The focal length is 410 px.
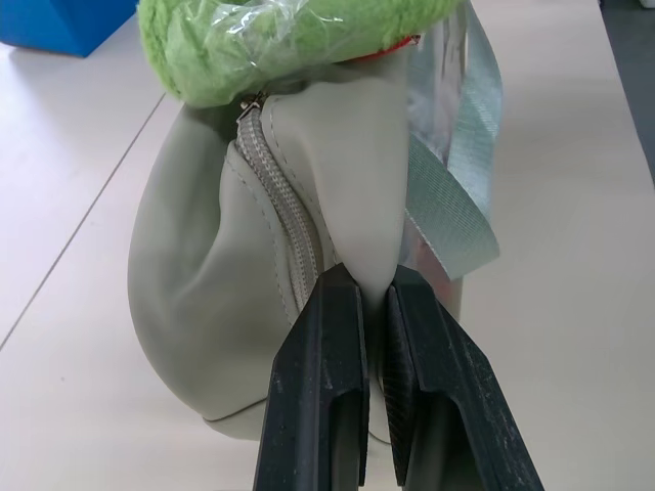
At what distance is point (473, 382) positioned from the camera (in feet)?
0.205

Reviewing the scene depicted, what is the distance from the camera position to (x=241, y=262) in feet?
0.329

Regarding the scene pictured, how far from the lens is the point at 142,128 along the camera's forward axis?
13.73 inches

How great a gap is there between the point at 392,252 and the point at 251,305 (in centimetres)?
4.2

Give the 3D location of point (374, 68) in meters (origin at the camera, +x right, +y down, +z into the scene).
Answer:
(0.010, -0.041, 0.091)

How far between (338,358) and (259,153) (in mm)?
55

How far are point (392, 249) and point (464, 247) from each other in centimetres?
6.6

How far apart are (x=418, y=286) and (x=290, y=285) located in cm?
3.5

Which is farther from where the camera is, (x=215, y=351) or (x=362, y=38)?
(x=215, y=351)

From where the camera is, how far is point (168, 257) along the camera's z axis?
0.103 meters

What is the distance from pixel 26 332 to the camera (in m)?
0.248

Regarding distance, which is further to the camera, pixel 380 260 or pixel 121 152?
pixel 121 152

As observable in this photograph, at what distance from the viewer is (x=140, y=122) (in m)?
0.354

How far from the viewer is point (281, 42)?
84 mm

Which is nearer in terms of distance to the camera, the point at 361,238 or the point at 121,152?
the point at 361,238

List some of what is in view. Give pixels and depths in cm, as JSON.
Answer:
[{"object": "green pouch", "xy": [225, 338], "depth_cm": 10.6}]

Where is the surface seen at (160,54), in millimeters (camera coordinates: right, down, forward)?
(-42, -48, 97)

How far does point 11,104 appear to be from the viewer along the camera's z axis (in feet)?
1.335
